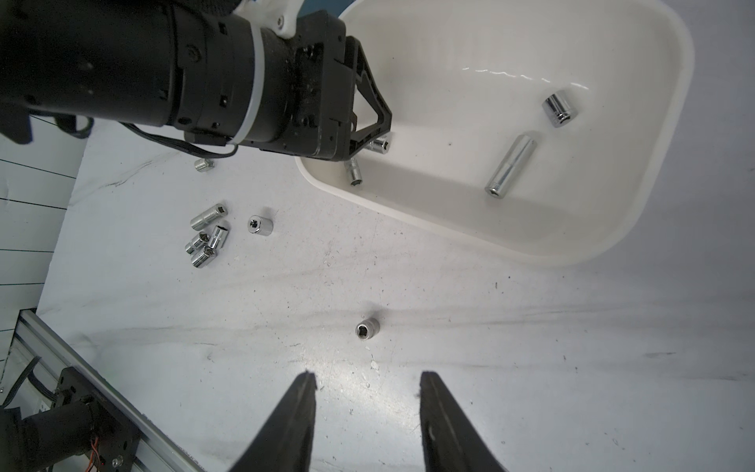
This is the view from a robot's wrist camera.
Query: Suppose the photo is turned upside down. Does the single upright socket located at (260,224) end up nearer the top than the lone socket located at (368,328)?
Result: no
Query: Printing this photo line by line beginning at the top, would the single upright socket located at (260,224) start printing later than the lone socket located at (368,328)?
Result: no
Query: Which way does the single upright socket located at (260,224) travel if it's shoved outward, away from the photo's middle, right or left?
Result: left
